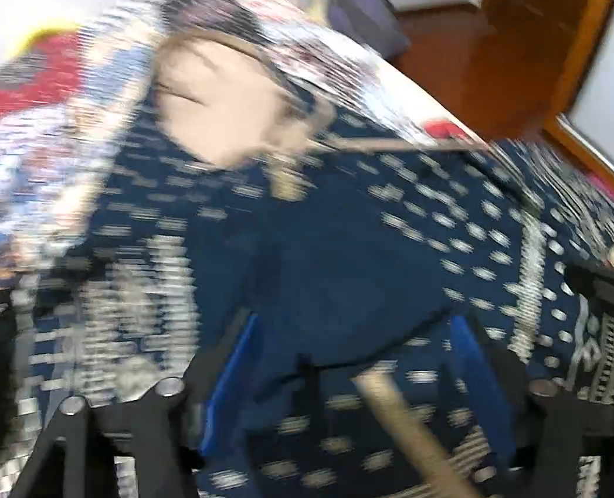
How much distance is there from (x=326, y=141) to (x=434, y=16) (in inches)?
72.63

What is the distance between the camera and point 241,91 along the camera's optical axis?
1.100 ft

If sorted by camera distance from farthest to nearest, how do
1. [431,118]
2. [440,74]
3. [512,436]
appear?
[440,74] > [431,118] > [512,436]

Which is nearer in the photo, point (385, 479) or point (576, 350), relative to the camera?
point (385, 479)

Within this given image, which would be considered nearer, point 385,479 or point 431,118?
point 385,479

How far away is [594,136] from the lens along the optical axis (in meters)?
0.847

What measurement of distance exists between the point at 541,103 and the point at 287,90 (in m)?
1.306

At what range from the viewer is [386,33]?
1184mm

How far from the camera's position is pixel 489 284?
24.5 cm

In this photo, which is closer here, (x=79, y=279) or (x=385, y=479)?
(x=385, y=479)

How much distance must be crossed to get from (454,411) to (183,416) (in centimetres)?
16.6

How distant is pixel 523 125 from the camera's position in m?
1.074

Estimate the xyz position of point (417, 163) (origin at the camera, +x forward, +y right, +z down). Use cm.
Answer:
(29.1, 9.3, -7.3)

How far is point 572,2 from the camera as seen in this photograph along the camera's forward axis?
39.68 inches

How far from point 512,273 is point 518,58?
1.675m

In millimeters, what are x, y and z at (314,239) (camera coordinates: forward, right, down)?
(256, 5, -6)

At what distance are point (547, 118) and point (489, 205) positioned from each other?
3.357ft

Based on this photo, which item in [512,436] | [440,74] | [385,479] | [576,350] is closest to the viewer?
[512,436]

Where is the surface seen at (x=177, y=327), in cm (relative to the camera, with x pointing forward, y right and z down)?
(21.0, -8.1, 4.9)

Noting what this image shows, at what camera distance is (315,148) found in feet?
0.945

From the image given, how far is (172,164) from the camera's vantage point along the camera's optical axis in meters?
0.281

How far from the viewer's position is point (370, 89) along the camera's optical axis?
1.439 ft

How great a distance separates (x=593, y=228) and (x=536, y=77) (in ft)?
4.809
